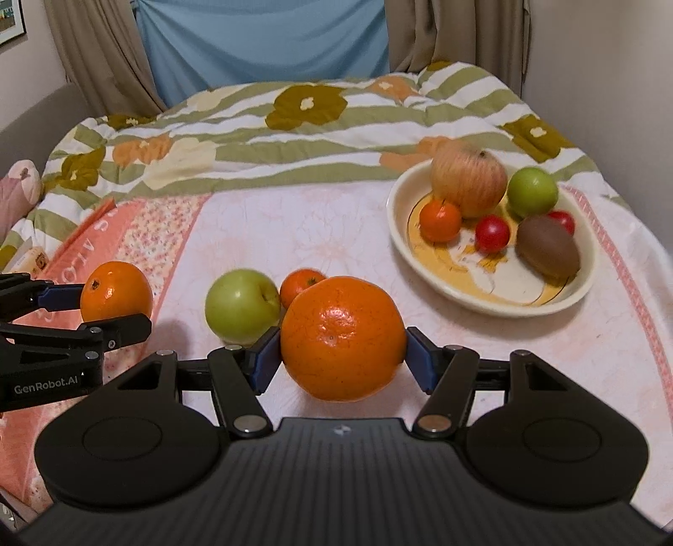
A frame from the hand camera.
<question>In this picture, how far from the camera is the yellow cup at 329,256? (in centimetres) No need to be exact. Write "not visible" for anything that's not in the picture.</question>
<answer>not visible</answer>
<question>whats closer to the camera the point at 443,165 or the point at 322,148</question>
<answer>the point at 443,165</answer>
<question>How far is the point at 523,313 from the bed at 337,235? (in centimetres) No need to be exact. Write "not visible" for anything that's not in the picture.</question>
<answer>17 cm</answer>
